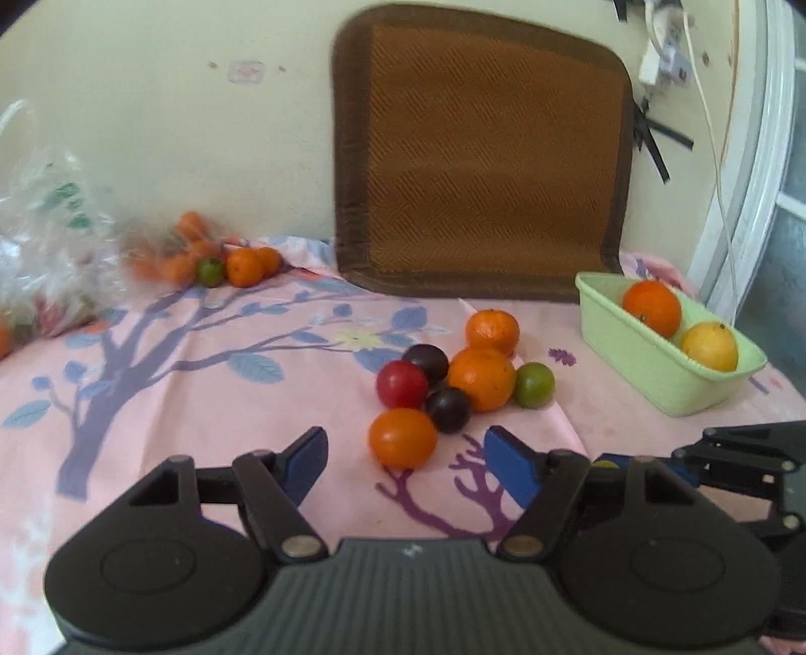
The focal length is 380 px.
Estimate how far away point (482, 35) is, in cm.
29.5
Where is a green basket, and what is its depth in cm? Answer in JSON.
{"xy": [678, 385], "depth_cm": 21.7}
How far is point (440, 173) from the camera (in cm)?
38.0
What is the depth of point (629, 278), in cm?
34.3
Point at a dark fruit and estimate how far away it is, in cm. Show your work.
Location: (449, 408)
Opposite edges: (437, 390), (462, 427)
Span in pixels = √((462 - 437)² + (427 - 390)²) = 45 px
Physical span ≈ 2.4 cm
Distance from the camera = focal length · physical span / span in pixels = 380 · 2.4 / 45 = 20.3 cm
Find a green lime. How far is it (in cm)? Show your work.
Location: (535, 378)
Opposite edges: (531, 408), (538, 362)
Span in pixels = √((538 - 531)² + (408 - 362)²) = 47 px
Physical span ≈ 2.8 cm
Distance from the camera = focal length · physical span / span in pixels = 380 · 2.8 / 47 = 22.6 cm
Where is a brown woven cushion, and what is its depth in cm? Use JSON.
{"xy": [485, 135], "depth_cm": 36.5}
